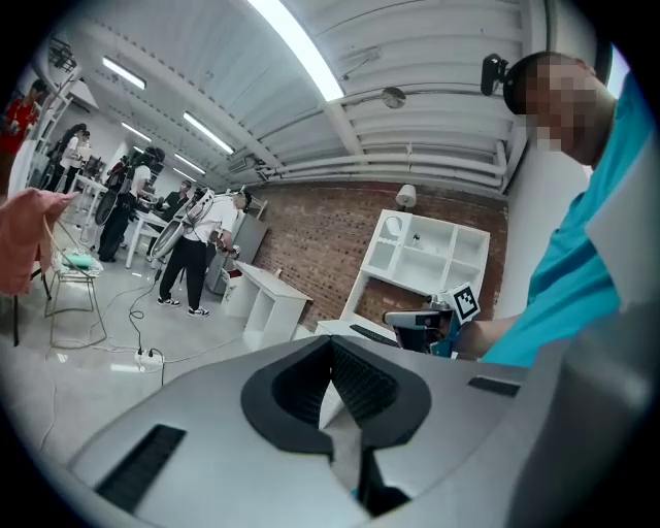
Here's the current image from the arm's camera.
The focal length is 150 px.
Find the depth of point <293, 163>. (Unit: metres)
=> It's about 2.865 m away.
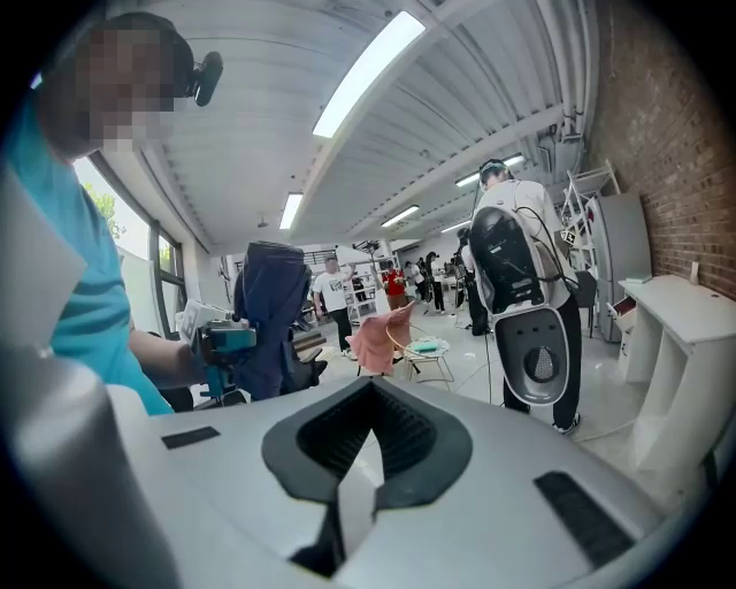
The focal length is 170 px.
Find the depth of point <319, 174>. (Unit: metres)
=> It's about 1.916 m away.
